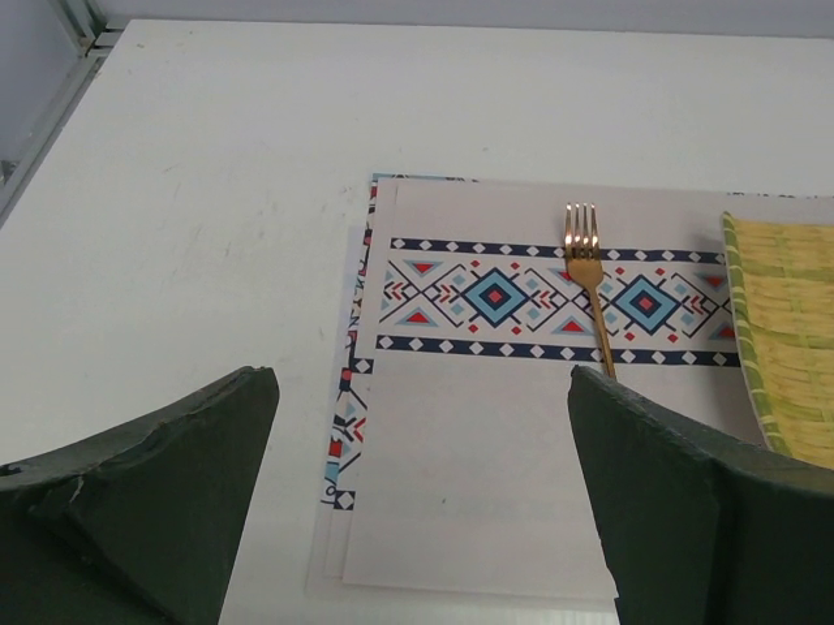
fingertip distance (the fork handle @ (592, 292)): 21.6 centimetres
